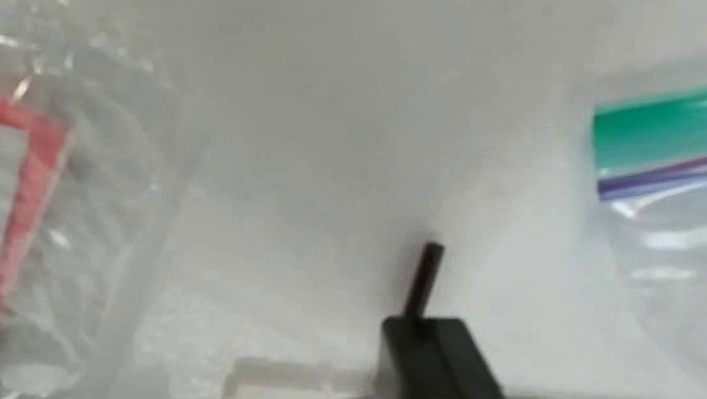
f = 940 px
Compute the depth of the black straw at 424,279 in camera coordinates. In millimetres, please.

Roughly 180 mm

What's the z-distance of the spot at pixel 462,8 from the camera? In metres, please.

Roughly 0.158 m

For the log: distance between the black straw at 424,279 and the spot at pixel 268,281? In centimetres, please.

Roughly 3.0 cm

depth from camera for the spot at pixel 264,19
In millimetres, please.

Roughly 154 mm

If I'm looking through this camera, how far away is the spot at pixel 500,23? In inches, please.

Roughly 6.3 in

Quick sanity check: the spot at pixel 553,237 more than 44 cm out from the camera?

No

